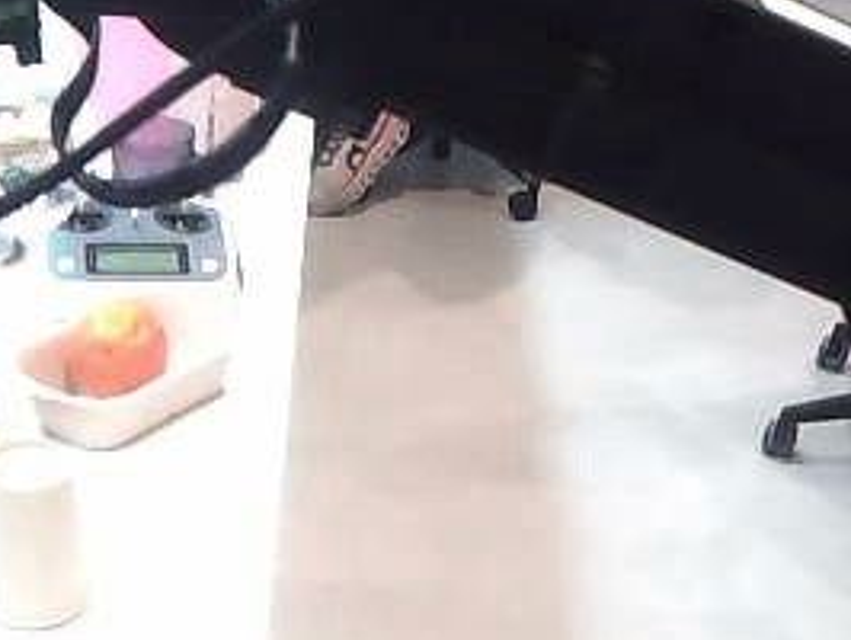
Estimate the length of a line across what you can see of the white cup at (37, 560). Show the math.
Actual size ≈ 11.5 cm
Edge pixels: (20, 442), (47, 629)
Size in the image = √((47 − 20)² + (629 − 442)²) = 189 px
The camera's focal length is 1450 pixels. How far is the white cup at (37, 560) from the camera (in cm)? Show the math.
Distance = focal length × actual size / size in the image = 1450 × 11.5 / 189 = 88.2 cm
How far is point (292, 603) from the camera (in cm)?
223.2
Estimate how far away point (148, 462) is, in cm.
103.9
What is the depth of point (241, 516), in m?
0.994
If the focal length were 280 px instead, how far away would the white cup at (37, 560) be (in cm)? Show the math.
Distance = focal length × actual size / size in the image = 280 × 11.5 / 189 = 17.0 cm
